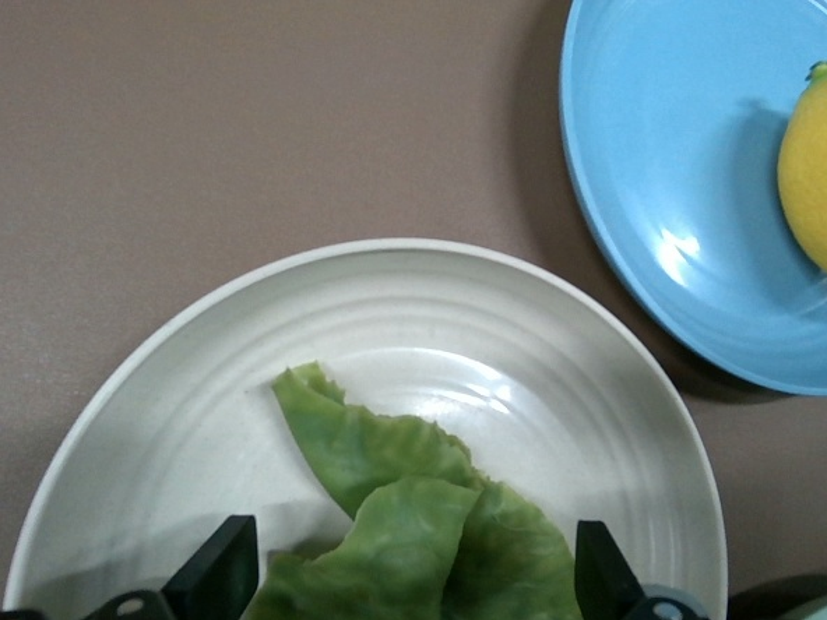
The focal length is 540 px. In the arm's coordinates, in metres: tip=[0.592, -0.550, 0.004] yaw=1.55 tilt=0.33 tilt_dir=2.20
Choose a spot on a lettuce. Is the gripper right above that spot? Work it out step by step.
Lettuce: at (405, 545)
Spot straight below the gripper: (417, 545)
Error right in the image ≈ -0.007 m
Error up in the image ≈ 0.006 m
Image right, in the arm's axes = (cos(yaw), sin(yaw)) = (cos(1.55), sin(1.55)) = (0.021, 1.000)
Image up, in the arm's axes = (-sin(yaw), cos(yaw)) = (-1.000, 0.021)
Move = error right · image right + error up · image up = -0.007 · (0.021, 1.000) + 0.006 · (-1.000, 0.021) = (-0.006, -0.007) m
New position = tip + move = (0.592, -0.550) + (-0.006, -0.007) = (0.586, -0.557) m
Length of the move = √((-0.006)² + (-0.007)²) = 0.009 m
Lined up (within 0.02 m)? 0.009 < 0.02, so yes
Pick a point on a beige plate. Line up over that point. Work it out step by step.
Beige plate: at (182, 405)
Spot straight below the gripper: (417, 545)
Error right in the image ≈ -0.064 m
Error up in the image ≈ 0.044 m
Image right, in the arm's axes = (cos(yaw), sin(yaw)) = (cos(1.55), sin(1.55)) = (0.021, 1.000)
Image up, in the arm's axes = (-sin(yaw), cos(yaw)) = (-1.000, 0.021)
Move = error right · image right + error up · image up = -0.064 · (0.021, 1.000) + 0.044 · (-1.000, 0.021) = (-0.045, -0.063) m
New position = tip + move = (0.592, -0.550) + (-0.045, -0.063) = (0.547, -0.613) m
Length of the move = √((-0.045)² + (-0.063)²) = 0.077 m
Lined up already (within 0.02 m)? 0.077 ≥ 0.02, so no
